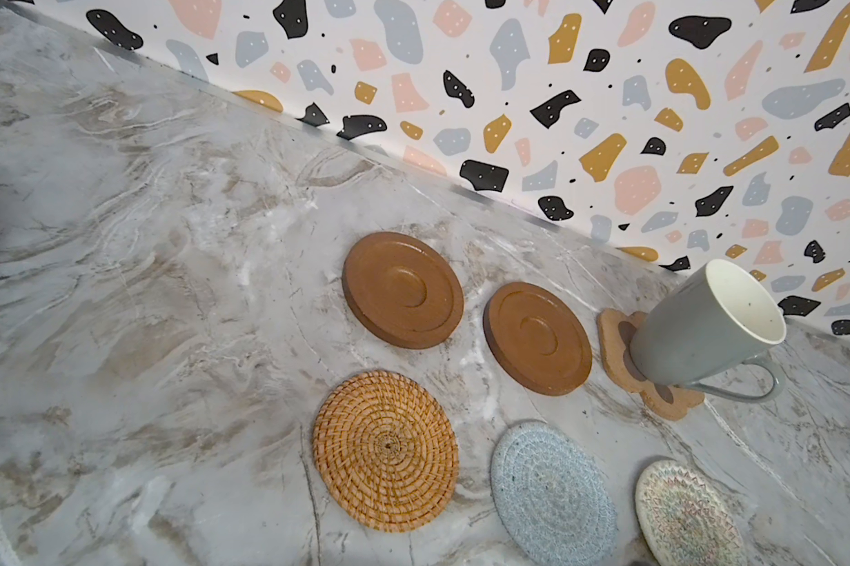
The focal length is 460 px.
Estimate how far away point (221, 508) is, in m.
0.273
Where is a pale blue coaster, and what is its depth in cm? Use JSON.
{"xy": [550, 496], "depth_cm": 35.0}
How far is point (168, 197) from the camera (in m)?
0.370
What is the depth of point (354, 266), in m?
0.388
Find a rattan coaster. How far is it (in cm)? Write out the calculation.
Location: (384, 438)
Edges: (325, 483), (448, 419)
Span in the image = √((448 − 325)² + (483 − 419)²) = 139 px
Actual span ≈ 10.3 cm
Depth = focal length × actual span / span in the image = 460 × 10.3 / 139 = 34.1 cm
